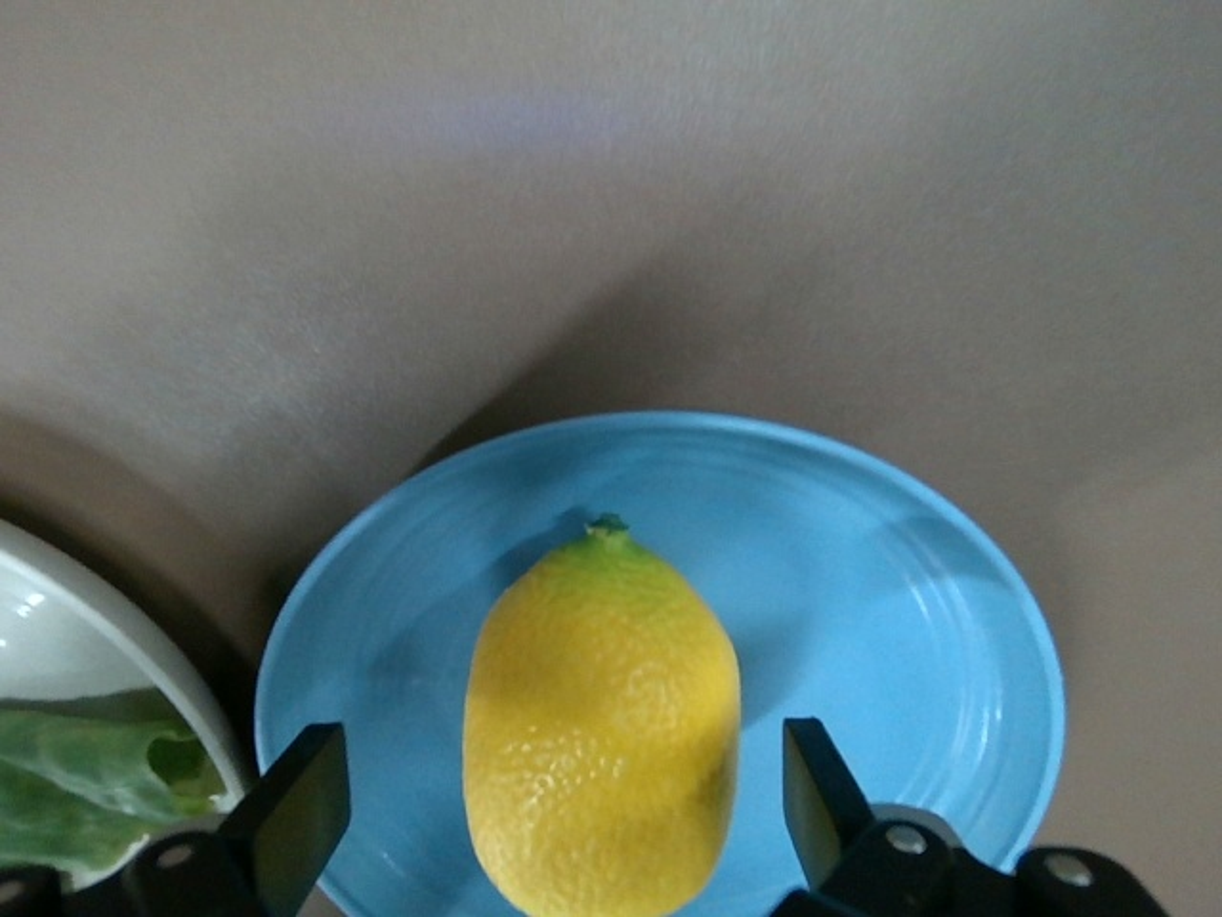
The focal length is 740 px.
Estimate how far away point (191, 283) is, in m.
0.171
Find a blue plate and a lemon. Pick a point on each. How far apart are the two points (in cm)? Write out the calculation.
Blue plate: at (875, 616), depth ≈ 18.8 cm
Lemon: at (600, 717), depth ≈ 14.0 cm
Offset across the image ≈ 7.0 cm
Depth offset = 18.8 - 14.0 = 4.8 cm
Distance = √(offset across the image² + depth offset²) = √(7.0² + 4.8²) = 8.5 cm
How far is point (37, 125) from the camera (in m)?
0.158
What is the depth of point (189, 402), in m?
0.184
